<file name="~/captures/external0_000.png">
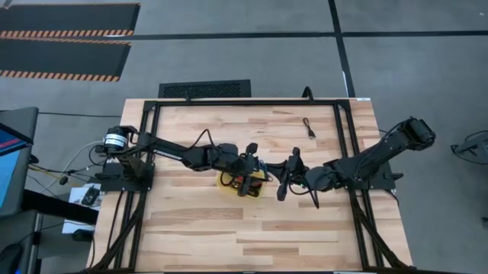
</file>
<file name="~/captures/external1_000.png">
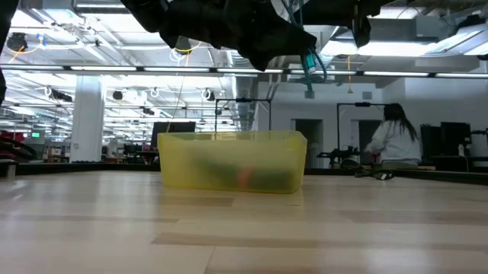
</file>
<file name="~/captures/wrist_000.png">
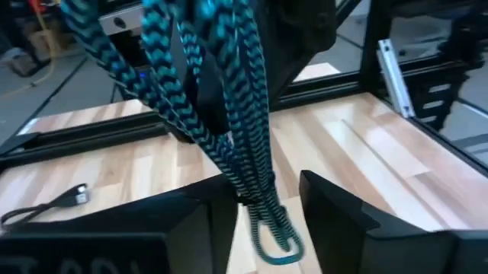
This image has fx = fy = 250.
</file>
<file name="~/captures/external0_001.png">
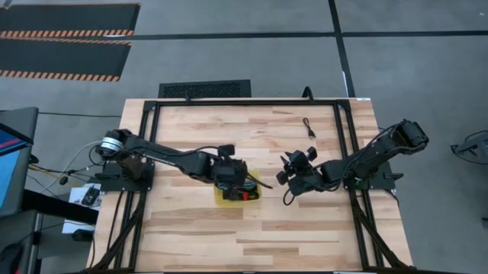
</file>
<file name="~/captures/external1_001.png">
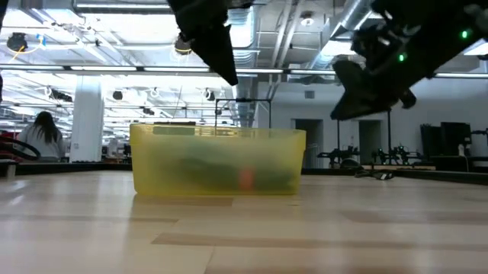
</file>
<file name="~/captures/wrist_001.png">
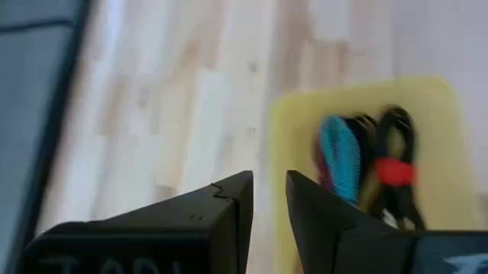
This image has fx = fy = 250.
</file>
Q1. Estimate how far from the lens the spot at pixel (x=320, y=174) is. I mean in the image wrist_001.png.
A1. 22.2 cm

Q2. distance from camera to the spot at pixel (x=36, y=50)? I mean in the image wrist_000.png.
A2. 382.4 cm

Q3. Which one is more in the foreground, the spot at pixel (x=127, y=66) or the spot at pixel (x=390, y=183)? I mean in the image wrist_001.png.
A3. the spot at pixel (x=390, y=183)

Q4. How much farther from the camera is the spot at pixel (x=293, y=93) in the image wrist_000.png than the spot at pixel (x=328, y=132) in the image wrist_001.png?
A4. 32.2 cm

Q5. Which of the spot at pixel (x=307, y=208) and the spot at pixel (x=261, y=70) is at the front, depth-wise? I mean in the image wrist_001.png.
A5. the spot at pixel (x=307, y=208)

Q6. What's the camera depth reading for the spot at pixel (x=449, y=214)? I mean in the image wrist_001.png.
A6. 20.2 cm

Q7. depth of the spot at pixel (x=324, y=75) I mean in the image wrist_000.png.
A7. 59.2 cm

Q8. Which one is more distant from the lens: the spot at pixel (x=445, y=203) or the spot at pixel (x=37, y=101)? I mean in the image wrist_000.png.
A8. the spot at pixel (x=37, y=101)

